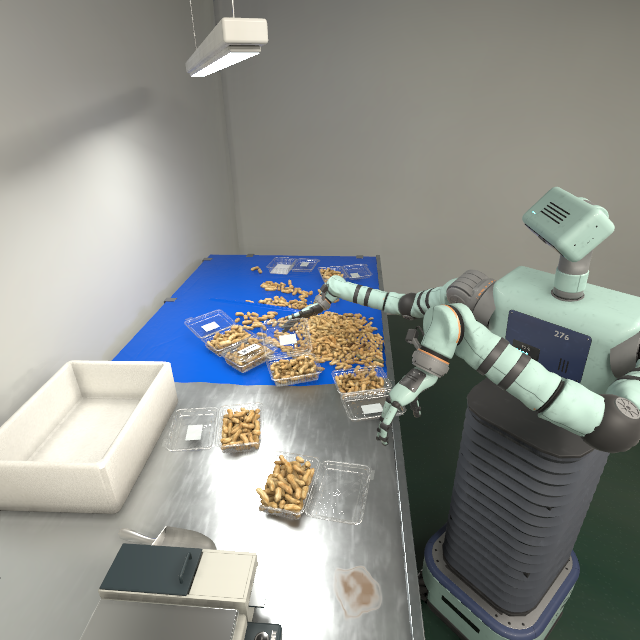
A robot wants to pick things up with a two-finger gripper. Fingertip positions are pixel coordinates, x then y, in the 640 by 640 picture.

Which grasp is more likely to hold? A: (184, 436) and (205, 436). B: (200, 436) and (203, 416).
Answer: A

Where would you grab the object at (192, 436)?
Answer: [[183, 437], [205, 435]]

